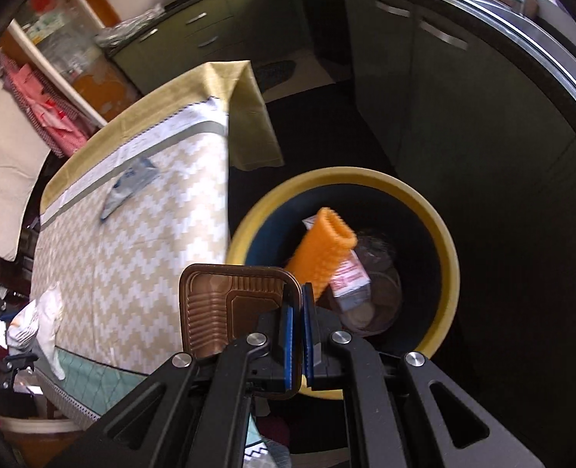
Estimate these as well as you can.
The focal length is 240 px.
| the surface at (161, 347) z-depth | 17.8cm |
| the surface at (142, 102) depth from viewpoint | 31.4cm |
| measured depth of the surface at (324, 90) | 117.9cm |
| sensor-to-surface at (442, 235) distance | 19.2cm |
| closer: the surface at (361, 171) or the surface at (230, 348) | the surface at (230, 348) |
| the surface at (361, 306) depth value | 25.3cm |
